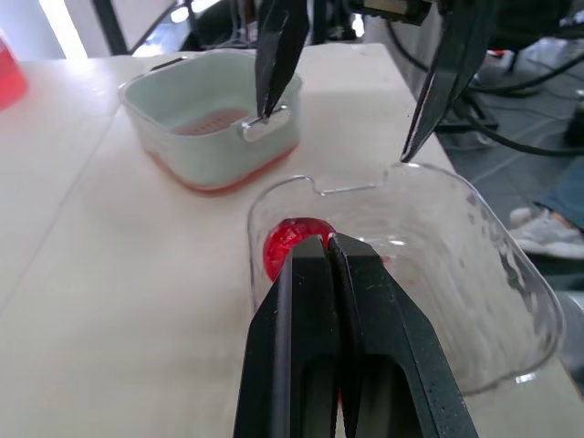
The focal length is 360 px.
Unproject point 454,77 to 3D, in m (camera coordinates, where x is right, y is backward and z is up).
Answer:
(0.055, -0.122, 0.049)

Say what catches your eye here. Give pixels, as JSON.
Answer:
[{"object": "pink colander", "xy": [213, 124]}]

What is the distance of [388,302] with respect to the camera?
6.5 cm

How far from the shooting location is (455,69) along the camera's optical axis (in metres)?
0.122

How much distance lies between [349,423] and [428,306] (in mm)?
207

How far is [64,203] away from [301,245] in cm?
34.7

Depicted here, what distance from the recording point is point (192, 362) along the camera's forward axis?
228 mm

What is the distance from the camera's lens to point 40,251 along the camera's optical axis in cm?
30.3

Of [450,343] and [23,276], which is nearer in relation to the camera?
[450,343]

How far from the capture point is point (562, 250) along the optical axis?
42.22 inches

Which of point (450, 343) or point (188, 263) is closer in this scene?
point (450, 343)

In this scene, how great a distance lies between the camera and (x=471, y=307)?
9.85 inches

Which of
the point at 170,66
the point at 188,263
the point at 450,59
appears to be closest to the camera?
the point at 450,59

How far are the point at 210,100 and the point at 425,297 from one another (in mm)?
320

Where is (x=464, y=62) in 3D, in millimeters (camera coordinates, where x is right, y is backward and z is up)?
(59, -123, 54)

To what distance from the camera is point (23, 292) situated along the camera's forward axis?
10.80 inches

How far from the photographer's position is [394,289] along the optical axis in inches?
2.67

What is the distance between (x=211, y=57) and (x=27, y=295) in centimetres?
29.3
